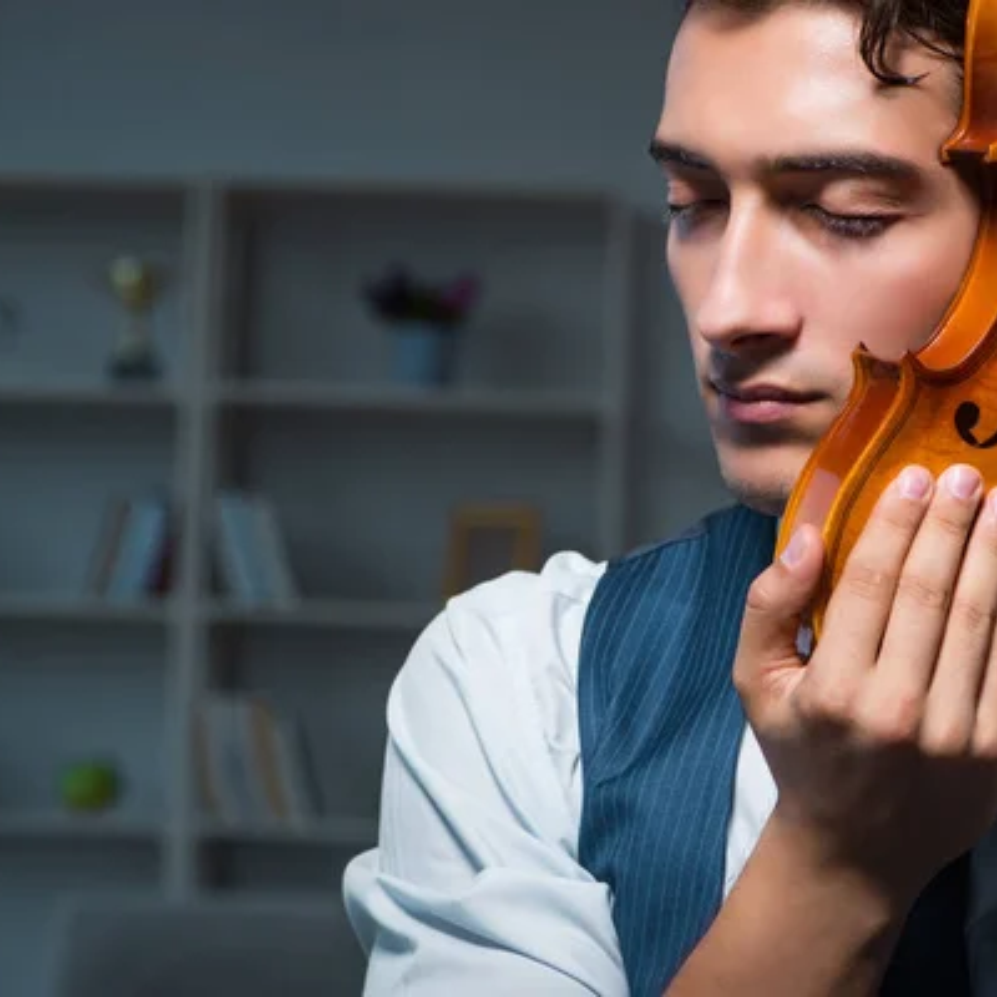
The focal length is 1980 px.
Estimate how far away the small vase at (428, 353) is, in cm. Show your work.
Edge pixels: (393, 353), (456, 353)
Actual size ~ 15.5 cm
Apparent size = 456 - 393 = 63 px
Depth = focal length * actual size / apparent size = 1980 * 15.5 / 63 = 487.1 cm
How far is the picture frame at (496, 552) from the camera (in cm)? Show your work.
Edge pixels: (445, 551), (540, 551)
Actual size ~ 23.8 cm
Apparent size = 540 - 445 = 95 px
Depth = focal length * actual size / apparent size = 1980 * 23.8 / 95 = 496.0 cm
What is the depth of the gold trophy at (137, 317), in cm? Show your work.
Edge pixels: (134, 254), (134, 380)
Actual size ~ 31.3 cm
Apparent size = 380 - 254 = 126 px
Depth = focal length * actual size / apparent size = 1980 * 31.3 / 126 = 491.9 cm
